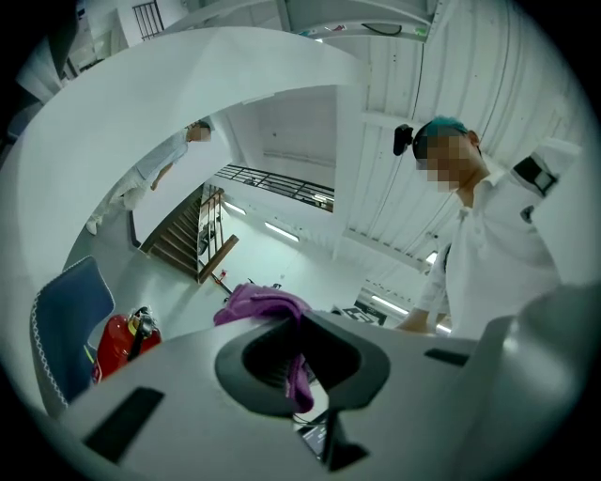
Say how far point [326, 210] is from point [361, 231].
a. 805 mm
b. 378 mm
a.
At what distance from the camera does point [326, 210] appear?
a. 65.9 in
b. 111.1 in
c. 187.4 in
b.
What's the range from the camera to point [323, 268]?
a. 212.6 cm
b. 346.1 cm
b.
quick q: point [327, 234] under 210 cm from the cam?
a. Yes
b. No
b.
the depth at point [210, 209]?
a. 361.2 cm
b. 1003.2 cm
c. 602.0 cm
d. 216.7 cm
a.
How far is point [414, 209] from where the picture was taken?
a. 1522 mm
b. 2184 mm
a.
